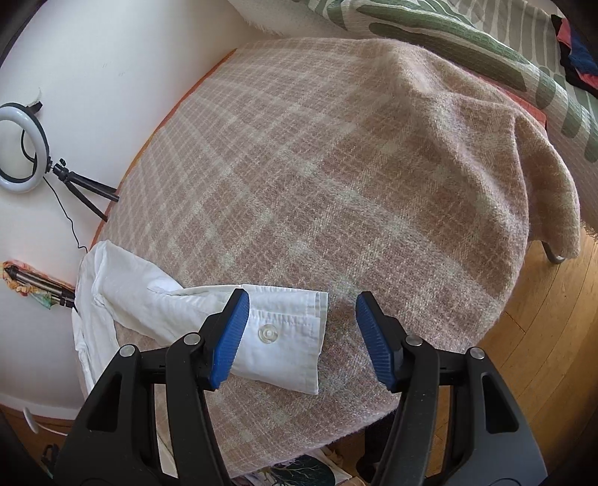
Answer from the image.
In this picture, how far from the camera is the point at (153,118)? 43.1 centimeters.
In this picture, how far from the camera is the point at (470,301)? 10.0 centimeters.
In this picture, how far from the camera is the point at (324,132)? 18.0 centimeters.
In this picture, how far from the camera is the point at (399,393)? 10.0 centimeters.
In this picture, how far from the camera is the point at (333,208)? 15.5 centimeters.
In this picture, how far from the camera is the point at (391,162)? 14.6 centimeters.
